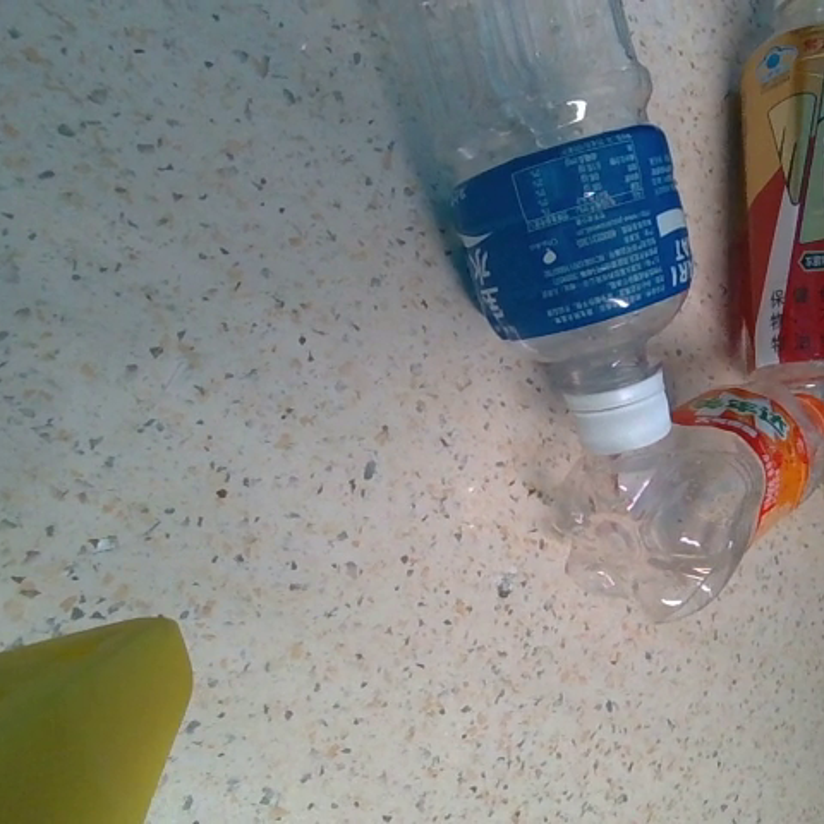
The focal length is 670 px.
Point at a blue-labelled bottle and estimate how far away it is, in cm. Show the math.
Location: (533, 93)
Edge pixels: (463, 243), (672, 171)
Span in pixels = √((672 − 463)² + (243 − 171)²) = 221 px
True span ≈ 6.0 cm
Depth = focal length × true span / span in pixels = 670 × 6.0 / 221 = 18.2 cm
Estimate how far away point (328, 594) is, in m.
0.19
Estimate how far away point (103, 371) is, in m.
0.15
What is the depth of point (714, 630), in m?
0.29
